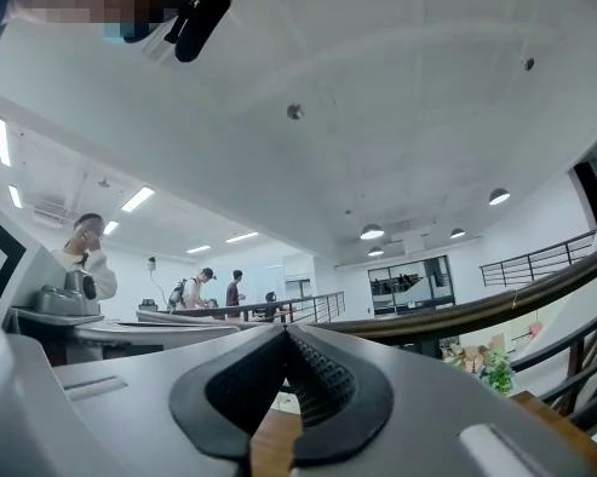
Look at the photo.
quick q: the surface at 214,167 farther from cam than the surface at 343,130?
nope

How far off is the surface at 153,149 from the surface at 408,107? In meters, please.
3.25 metres

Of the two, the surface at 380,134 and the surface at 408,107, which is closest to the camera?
the surface at 408,107

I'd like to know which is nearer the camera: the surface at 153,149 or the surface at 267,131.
the surface at 153,149

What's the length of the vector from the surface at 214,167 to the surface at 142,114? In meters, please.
0.97 metres

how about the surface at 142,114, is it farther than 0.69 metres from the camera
yep

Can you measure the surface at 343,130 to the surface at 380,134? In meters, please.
0.65 metres

